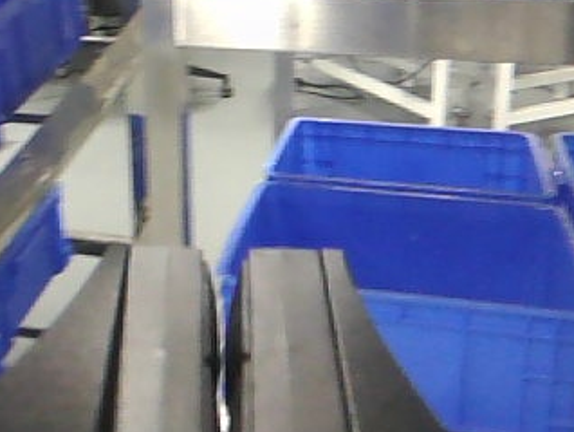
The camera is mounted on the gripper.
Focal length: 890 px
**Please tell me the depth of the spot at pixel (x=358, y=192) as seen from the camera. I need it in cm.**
150.7

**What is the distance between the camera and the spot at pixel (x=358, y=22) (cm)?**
87.8

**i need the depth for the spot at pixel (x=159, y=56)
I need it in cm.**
107.0

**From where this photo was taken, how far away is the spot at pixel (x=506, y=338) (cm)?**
115.6

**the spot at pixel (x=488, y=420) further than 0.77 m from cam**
yes

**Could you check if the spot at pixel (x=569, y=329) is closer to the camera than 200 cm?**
yes

